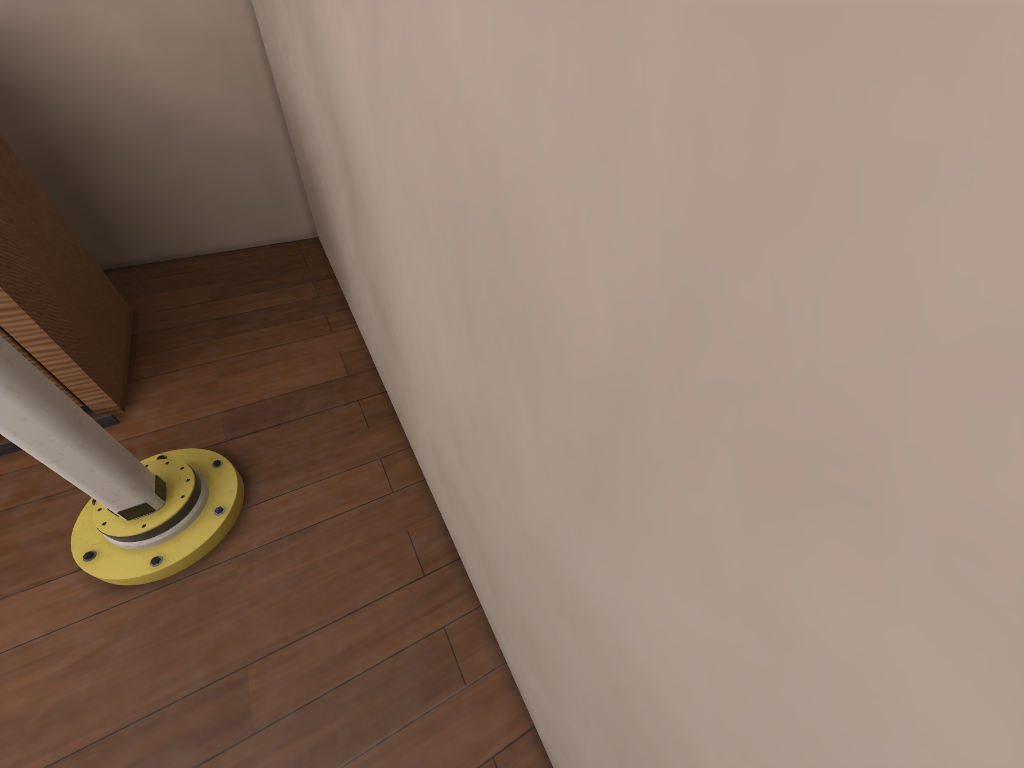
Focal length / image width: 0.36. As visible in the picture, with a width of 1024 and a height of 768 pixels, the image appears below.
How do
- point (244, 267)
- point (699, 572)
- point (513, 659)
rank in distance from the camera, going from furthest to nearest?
point (244, 267)
point (513, 659)
point (699, 572)

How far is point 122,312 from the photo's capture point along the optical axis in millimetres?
1512

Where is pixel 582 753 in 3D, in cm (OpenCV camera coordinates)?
(10.2, 53.3, 58.1)

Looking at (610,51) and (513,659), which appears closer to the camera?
(610,51)

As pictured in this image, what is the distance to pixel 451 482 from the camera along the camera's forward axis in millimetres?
850

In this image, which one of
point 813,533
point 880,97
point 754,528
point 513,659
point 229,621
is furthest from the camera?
point 229,621

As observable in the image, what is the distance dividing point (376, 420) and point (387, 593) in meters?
0.550

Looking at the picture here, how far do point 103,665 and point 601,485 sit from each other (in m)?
1.216

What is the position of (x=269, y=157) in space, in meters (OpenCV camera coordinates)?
(-1.071, -1.000, 1.780)

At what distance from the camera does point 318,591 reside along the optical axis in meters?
0.993

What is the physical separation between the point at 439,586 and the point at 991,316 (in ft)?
3.633

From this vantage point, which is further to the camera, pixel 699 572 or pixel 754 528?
pixel 699 572

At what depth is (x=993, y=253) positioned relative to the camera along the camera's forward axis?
9.8 cm

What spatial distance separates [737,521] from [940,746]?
0.092m

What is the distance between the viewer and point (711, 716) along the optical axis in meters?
0.264

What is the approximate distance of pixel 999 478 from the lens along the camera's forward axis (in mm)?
109

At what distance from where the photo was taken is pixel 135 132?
1.531 metres

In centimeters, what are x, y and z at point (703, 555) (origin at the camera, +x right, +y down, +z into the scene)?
(10.6, 9.5, 22.3)

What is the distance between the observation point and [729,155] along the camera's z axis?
146 mm

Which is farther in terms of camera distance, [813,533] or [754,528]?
[754,528]

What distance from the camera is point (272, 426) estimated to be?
130.2 cm

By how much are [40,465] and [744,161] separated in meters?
1.771

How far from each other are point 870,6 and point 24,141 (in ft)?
7.725
